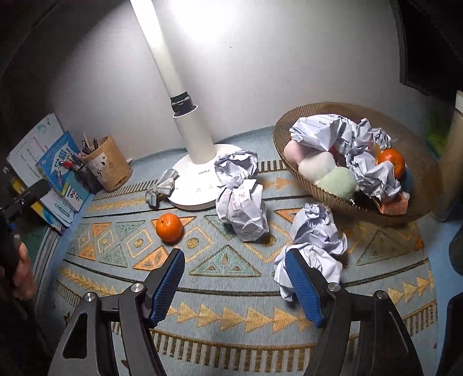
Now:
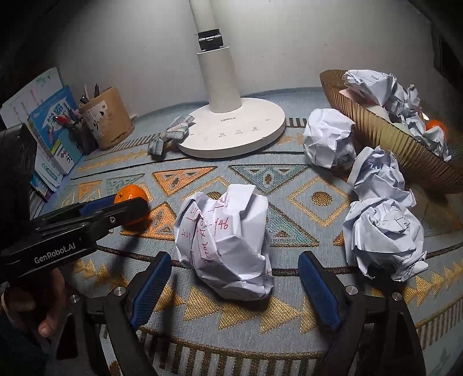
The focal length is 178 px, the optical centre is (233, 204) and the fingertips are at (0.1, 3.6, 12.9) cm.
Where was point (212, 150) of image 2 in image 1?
[190, 205]
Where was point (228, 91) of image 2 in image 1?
[202, 146]
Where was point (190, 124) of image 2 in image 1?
[175, 178]
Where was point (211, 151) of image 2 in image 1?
[190, 206]
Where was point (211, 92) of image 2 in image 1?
[188, 147]
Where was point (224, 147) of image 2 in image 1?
[199, 202]
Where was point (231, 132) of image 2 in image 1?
[205, 186]
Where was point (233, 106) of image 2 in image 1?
[209, 157]
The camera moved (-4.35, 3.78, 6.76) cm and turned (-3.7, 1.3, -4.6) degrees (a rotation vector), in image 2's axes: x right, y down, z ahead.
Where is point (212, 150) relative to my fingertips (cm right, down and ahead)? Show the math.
Same point in image 1: (190, 205)
Lens distortion: small
Without the rotation = (190, 205) rotated by (3.7, -1.3, 4.6) degrees = (186, 190)
Parallax in y = 190 - 150 = 40 px
Pixels from centre = 190 - 204 = -14 px
Depth = (focal length × move down - pixels from centre × move ahead) / parallax = (178 × 3.78 - (-14) × 6.76) / 40 = (672.84 - (-94.64)) / 40 = 767.48 / 40 = 19.2 cm
Right of the camera ≈ -2.4 cm
Down from the camera ≈ -6.0 cm
From the fingertips = (right, down, depth) - fingertips = (-2.4, -6.0, 19.2) - (0.1, 3.6, 12.9) = (-2.5, -9.6, 6.3) cm
Between the fingers? no
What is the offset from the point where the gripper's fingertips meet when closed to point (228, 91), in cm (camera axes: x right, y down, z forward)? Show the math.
Same point in image 1: (202, 146)
Lens distortion: too large to triangulate
Estimated depth ≈ 21.5 cm
Right of the camera ≈ -0.6 cm
Down from the camera ≈ -15.9 cm
From the fingertips = (right, down, depth) - fingertips = (-0.6, -15.9, 21.5) - (0.1, 3.6, 12.9) = (-0.7, -19.5, 8.6) cm
Between the fingers? no
